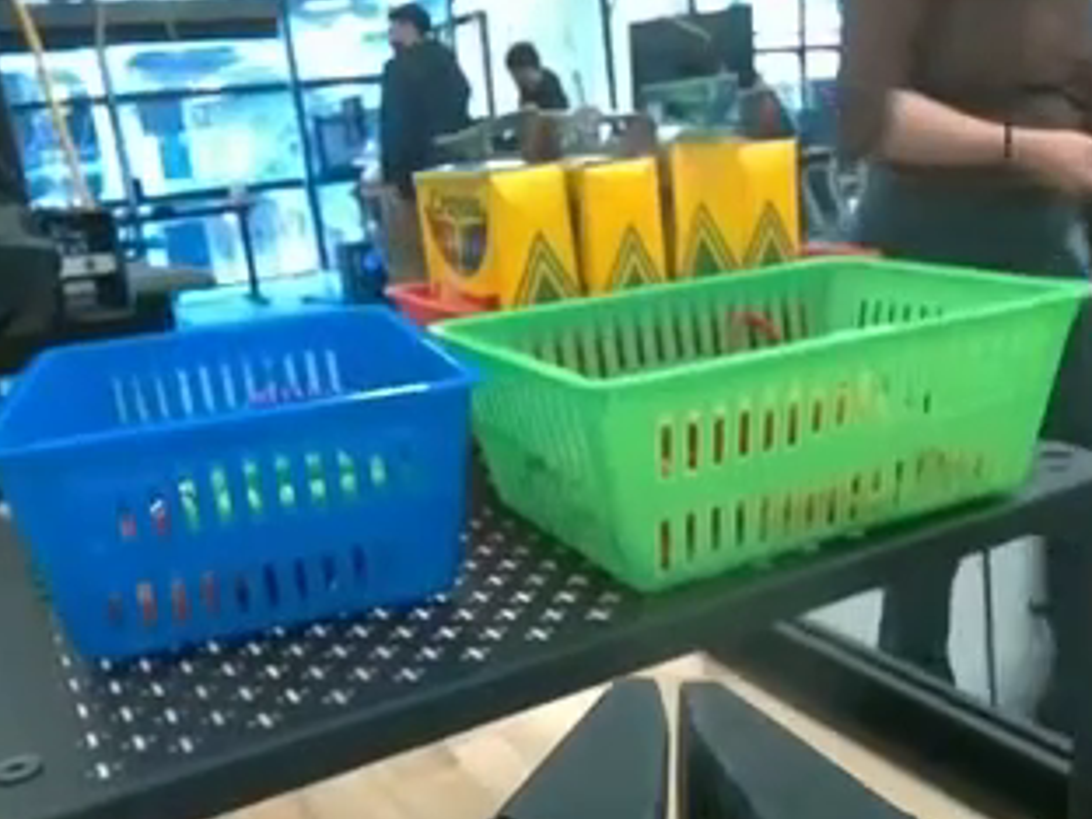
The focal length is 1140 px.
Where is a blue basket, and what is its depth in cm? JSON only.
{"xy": [222, 463], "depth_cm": 24.6}
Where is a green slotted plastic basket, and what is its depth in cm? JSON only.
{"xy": [729, 418], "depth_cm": 25.7}
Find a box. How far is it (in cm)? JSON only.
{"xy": [495, 204], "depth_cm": 35.9}
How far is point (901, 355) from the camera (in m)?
0.270
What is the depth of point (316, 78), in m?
4.017
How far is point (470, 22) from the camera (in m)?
4.075
